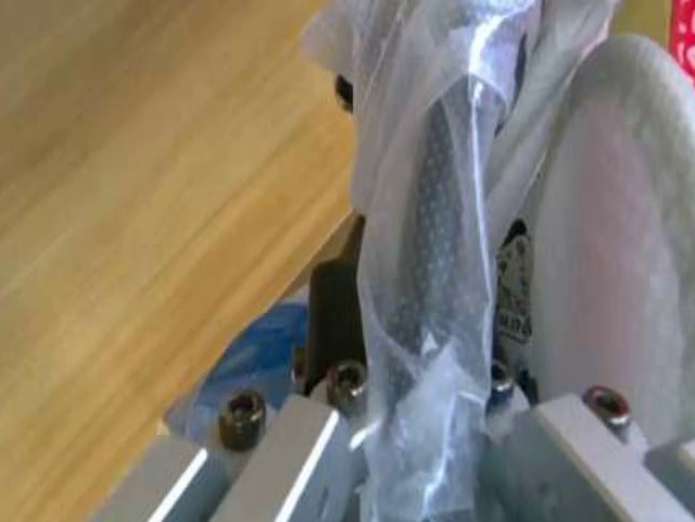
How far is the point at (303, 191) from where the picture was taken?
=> 0.351m
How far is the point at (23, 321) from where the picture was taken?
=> 0.317m
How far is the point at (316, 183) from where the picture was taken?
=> 0.353m
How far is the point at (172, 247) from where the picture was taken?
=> 0.337m
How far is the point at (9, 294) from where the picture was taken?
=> 0.321m
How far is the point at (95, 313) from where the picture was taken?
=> 0.321m
